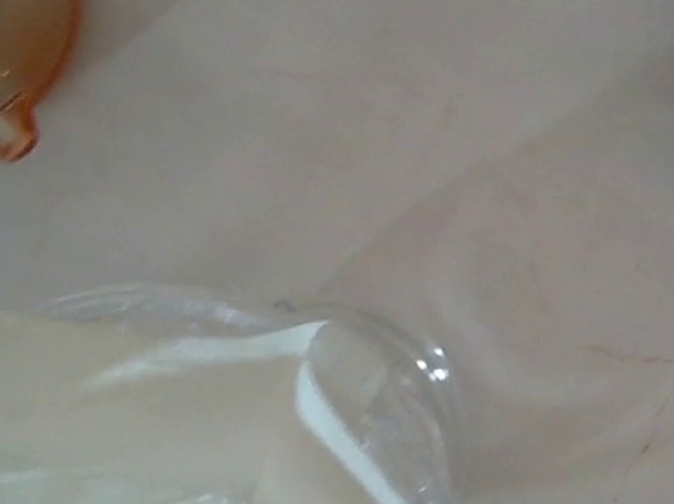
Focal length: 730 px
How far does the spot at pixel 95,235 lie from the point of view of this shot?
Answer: 30.7 cm
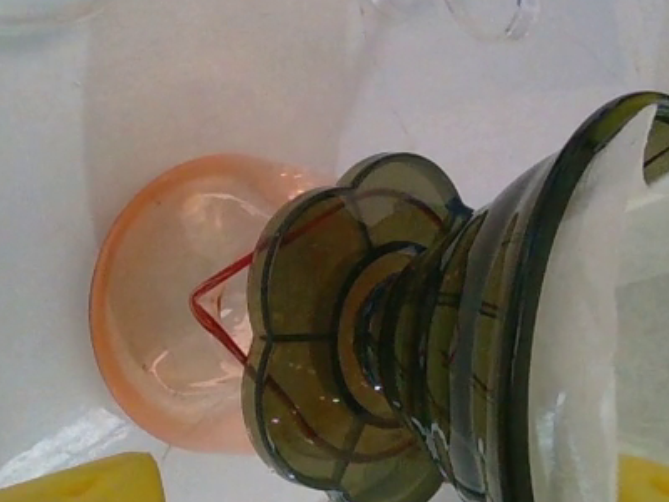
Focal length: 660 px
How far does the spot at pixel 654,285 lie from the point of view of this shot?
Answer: 13.4 cm
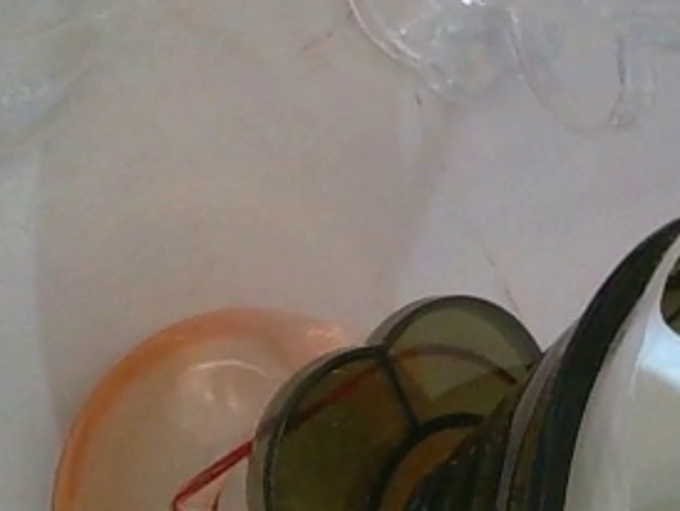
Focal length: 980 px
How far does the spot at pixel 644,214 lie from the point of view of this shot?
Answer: 38.3 cm
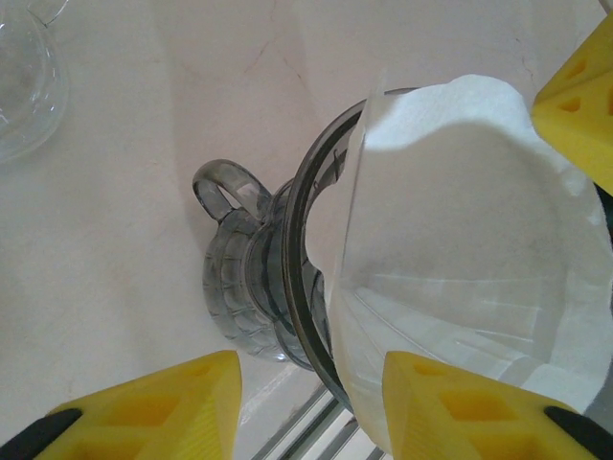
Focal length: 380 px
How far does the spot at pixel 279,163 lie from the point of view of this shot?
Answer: 28.3 cm
